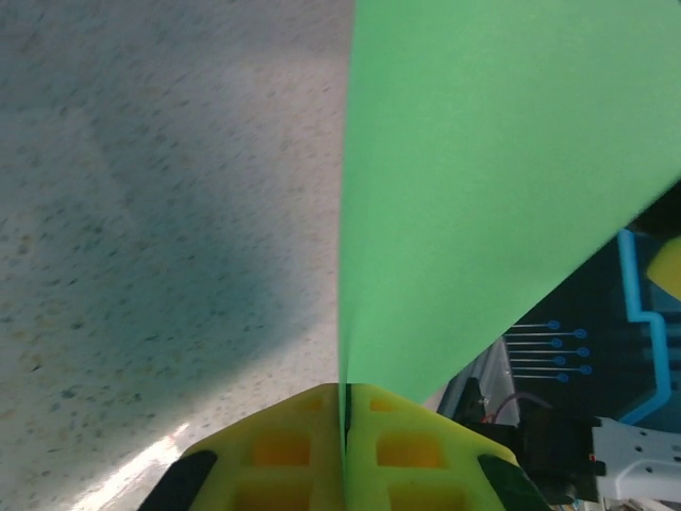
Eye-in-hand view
What's the 3D distance pixel (x=329, y=172) to pixel (x=119, y=481)? Tell me briefly.
=> Just about 24 cm.
Pixel (x=329, y=172) or pixel (x=119, y=481), which one's closer? Answer in a sentence.
=> Pixel (x=119, y=481) is closer.
I want to know how far pixel (x=54, y=422) is from the camera. Answer in a sentence.
=> That's 16 cm.
At what distance from the camera does pixel (x=37, y=427) appear? Tell me briefly.
=> Depth: 15 cm.
Can you see whether pixel (x=1, y=279) or pixel (x=602, y=258) is farther from the camera? Answer in a sentence.
=> Pixel (x=602, y=258) sits farther back.
